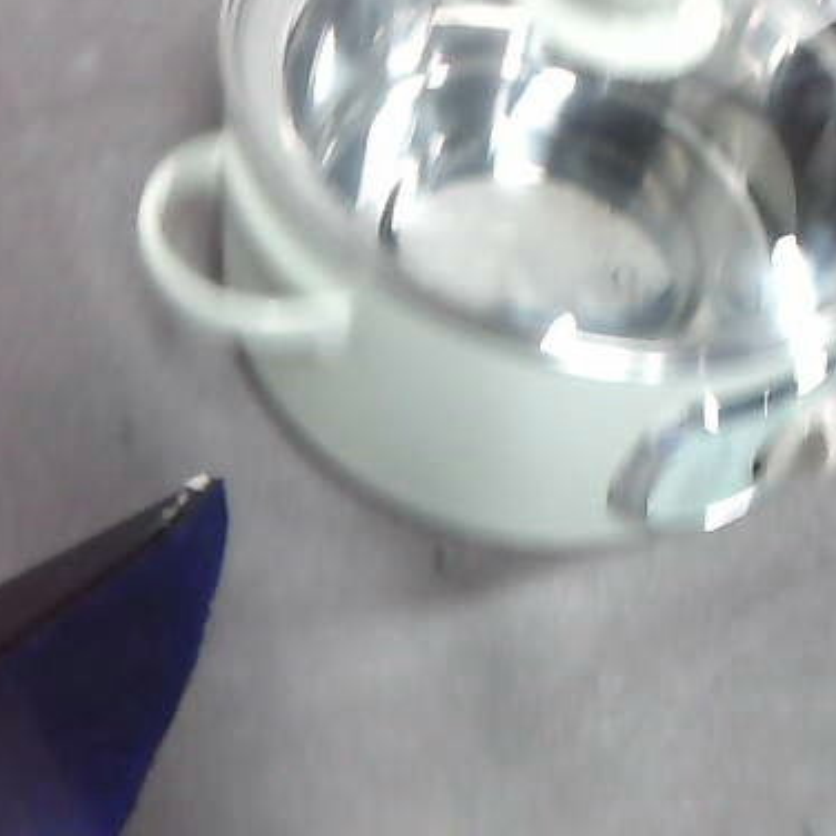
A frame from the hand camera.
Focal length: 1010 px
The approach-axis offset between the TCP and the lid near (614, 125) is 32.5 cm.
